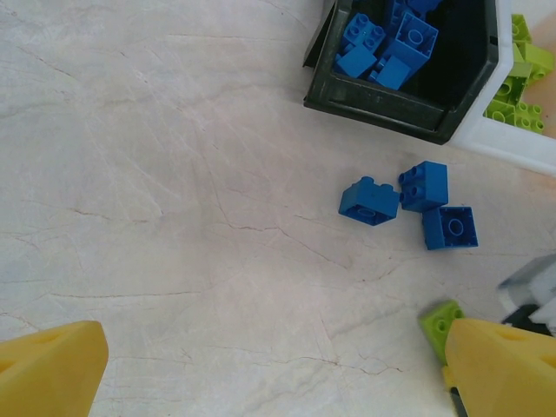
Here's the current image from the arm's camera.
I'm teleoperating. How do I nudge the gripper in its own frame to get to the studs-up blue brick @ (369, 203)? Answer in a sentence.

You'd move 6.7 centimeters right, 2.8 centimeters down and 14.7 centimeters forward.

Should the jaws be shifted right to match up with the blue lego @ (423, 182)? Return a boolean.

true

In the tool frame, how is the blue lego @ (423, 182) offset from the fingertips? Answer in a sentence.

In the end effector's own frame, reaching the blue lego @ (423, 182) takes a move of 11.3 centimeters right, 2.1 centimeters down and 17.0 centimeters forward.

